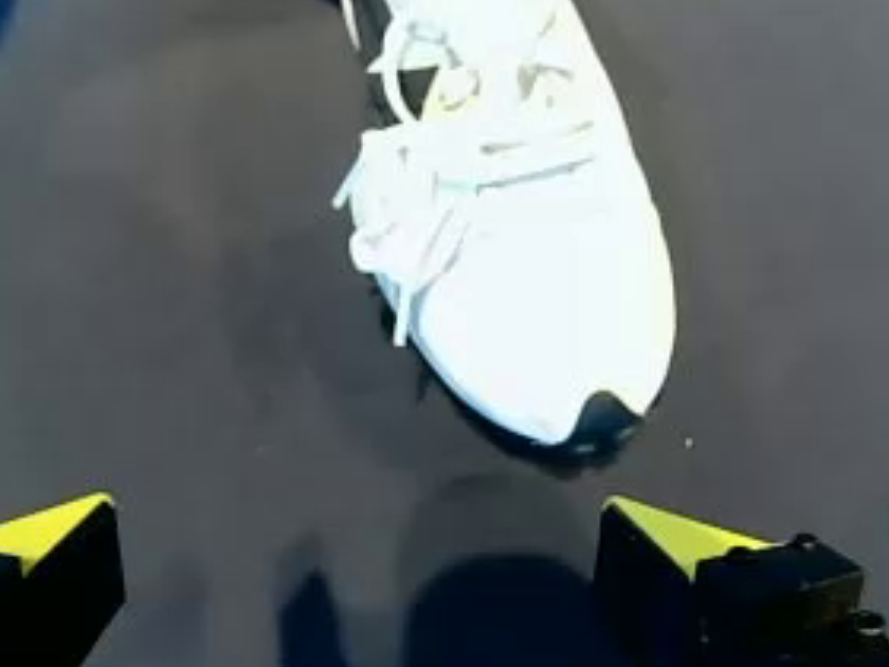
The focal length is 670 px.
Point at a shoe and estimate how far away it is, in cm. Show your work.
Location: (509, 239)
Opposite edges: (359, 152), (602, 68)
Size in pixels = √((602 - 359)² + (152 - 68)²) = 257 px
Physical size ≈ 8.6 cm
Distance = focal length × physical size / size in pixels = 670 × 8.6 / 257 = 22.4 cm
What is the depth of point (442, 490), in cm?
23.9
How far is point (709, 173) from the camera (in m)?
0.266
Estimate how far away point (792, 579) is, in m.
0.068
